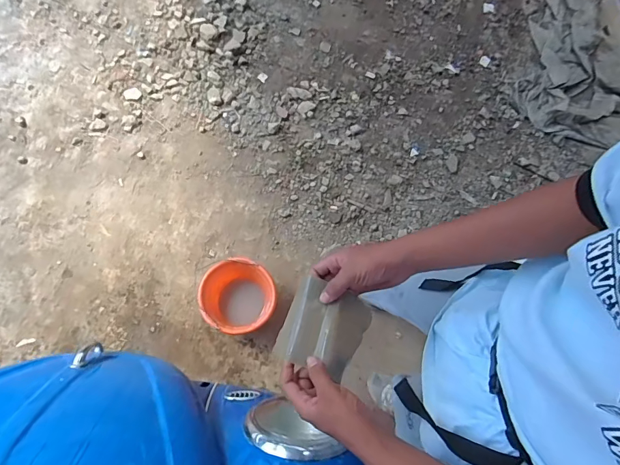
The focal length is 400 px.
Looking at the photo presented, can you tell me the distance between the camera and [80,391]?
796mm

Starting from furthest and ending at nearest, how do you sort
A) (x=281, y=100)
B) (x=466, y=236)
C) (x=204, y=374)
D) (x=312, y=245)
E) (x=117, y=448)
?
1. (x=281, y=100)
2. (x=312, y=245)
3. (x=204, y=374)
4. (x=117, y=448)
5. (x=466, y=236)

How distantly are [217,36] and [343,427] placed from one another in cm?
171.2

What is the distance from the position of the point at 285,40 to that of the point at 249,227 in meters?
0.869

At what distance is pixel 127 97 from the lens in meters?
1.594

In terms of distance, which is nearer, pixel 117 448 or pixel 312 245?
pixel 117 448

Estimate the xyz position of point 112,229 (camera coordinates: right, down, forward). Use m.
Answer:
(-0.722, -0.011, 1.459)

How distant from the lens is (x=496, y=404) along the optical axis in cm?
46.6

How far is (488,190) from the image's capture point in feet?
5.308

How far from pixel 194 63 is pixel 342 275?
1.493 m

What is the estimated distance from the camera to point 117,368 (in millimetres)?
883

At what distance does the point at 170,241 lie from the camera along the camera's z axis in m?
1.456

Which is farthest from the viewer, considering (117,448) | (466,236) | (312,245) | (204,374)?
(312,245)

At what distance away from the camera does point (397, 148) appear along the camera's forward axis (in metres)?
1.632

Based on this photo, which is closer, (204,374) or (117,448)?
(117,448)

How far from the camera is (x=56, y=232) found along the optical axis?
144.4cm

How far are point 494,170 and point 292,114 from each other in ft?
2.827

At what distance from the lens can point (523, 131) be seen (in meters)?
1.699

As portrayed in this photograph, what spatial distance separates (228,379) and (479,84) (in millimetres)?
1585

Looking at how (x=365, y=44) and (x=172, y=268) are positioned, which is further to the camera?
(x=365, y=44)

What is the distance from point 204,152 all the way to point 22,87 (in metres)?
0.782

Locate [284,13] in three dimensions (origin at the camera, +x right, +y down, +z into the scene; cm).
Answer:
(-11.5, -97.8, 177.6)

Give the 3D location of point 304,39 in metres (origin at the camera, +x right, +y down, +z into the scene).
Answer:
(-0.024, -0.845, 1.740)
